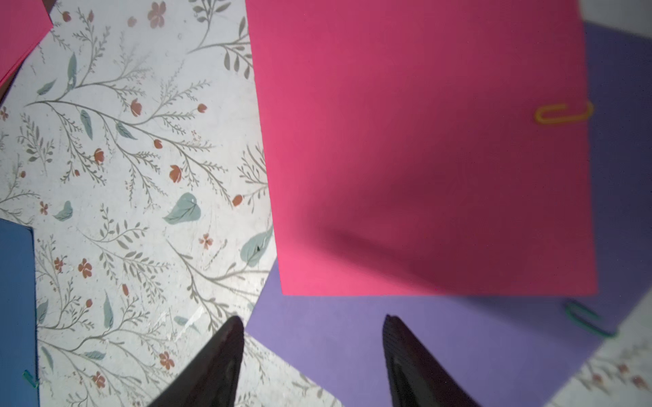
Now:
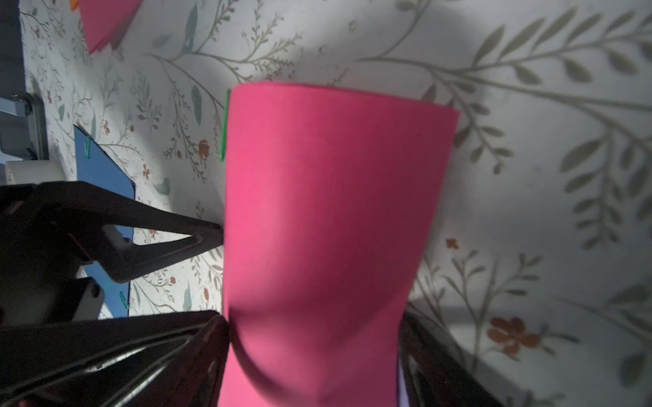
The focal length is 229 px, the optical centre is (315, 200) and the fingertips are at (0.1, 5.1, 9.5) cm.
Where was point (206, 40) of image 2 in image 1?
[86, 74]
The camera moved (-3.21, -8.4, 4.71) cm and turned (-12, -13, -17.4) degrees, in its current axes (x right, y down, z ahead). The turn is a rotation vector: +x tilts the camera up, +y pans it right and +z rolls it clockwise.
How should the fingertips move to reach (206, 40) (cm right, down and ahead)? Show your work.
In image 1: (86, 74)
Lens distortion: small
With the camera's turn undone = (86, 74) rotated by (12, 13, 17.4) degrees = (195, -26)
Shift in y = -26 - 40 = -66 px
Pixels from centre = -26 - 200 = -226 px
Depth = (focal length * move down - pixels from centre * move ahead) / shift = (229 * (-8.4) - (-226) * 4.71) / (-66) = (-1923.6 - (-1064.46)) / (-66) = -859.14 / (-66) = 13.0 cm
Right of the camera: about -6.2 cm
Down from the camera: about -8.5 cm
Offset = (right, down, depth) - fingertips = (-6.2, -8.5, 13.0) - (0.1, 5.1, 9.5) = (-6.3, -13.6, 3.5) cm
Between the fingers? no
